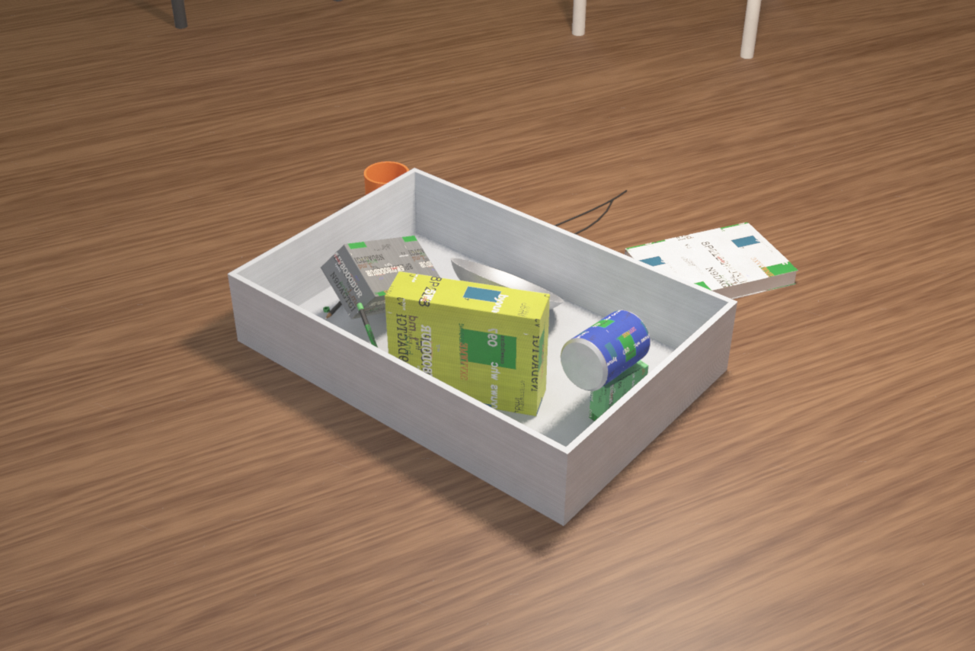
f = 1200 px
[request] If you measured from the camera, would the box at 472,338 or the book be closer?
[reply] the box
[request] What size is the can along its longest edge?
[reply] 0.12 meters
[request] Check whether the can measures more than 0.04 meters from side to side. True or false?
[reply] true
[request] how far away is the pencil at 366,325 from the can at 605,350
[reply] 0.35 meters
